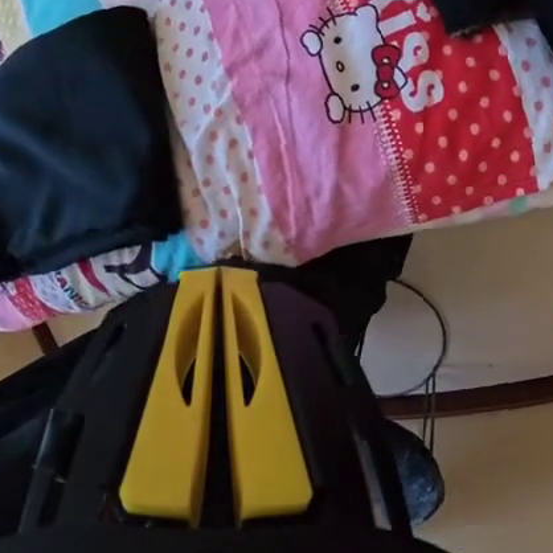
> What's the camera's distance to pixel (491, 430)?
About 0.856 metres.
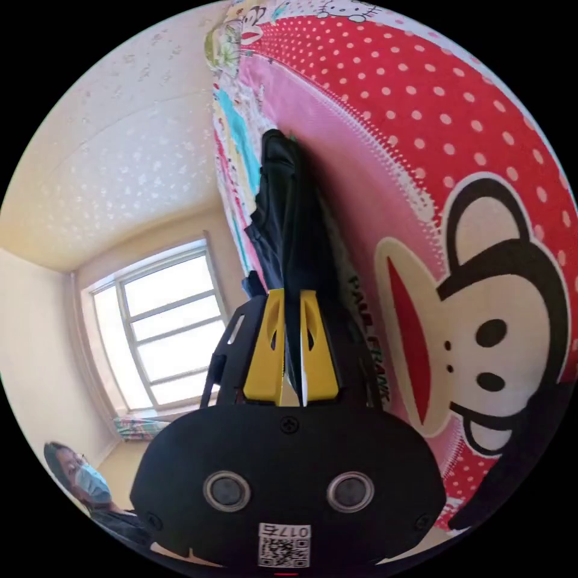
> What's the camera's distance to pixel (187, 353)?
About 1.726 metres.
